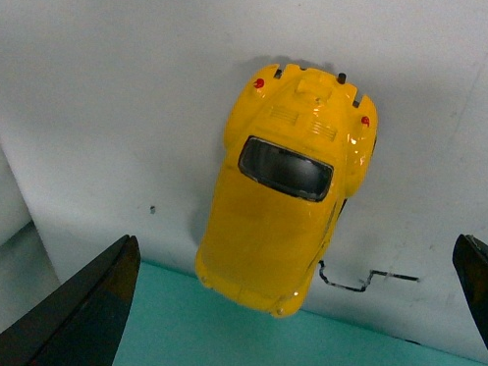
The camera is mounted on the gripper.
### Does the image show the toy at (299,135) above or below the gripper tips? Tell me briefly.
The toy at (299,135) appears above the gripper tips in the image.

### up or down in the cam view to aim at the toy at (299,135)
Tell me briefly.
It's up.

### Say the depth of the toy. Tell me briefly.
The camera is 107 mm from the toy.

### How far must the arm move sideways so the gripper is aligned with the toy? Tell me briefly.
Maybe 3 mm right.

